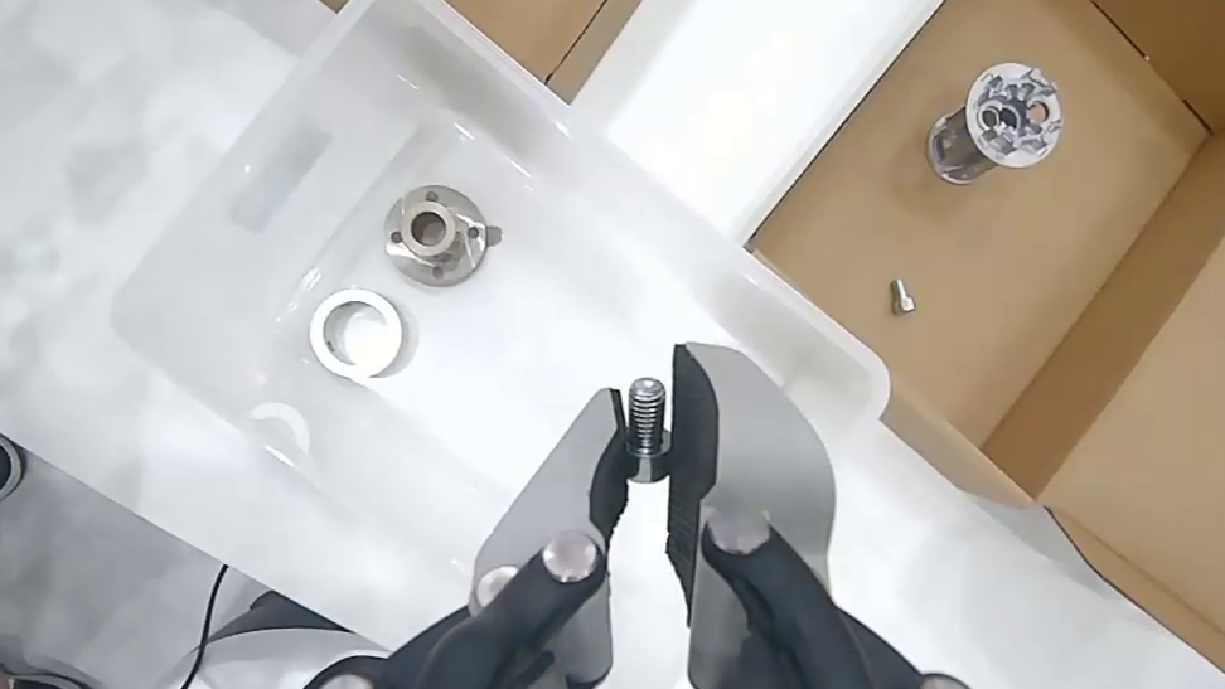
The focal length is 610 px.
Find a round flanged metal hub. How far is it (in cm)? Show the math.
Pixel: (432, 238)
Endpoints: (393, 205), (478, 266)
Apparent span = √((478 - 393)² + (266 - 205)²) = 105 px
Real span ≈ 5.9 cm
Depth = focal length · real span / apparent span = 610 · 5.9 / 105 = 34.3 cm
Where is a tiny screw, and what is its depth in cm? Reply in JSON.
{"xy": [902, 294], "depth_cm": 37.7}
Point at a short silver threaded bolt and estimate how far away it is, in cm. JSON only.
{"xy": [645, 412], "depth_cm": 12.0}
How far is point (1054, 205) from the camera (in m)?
0.393
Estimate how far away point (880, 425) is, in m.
0.389
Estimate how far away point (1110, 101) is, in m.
0.396
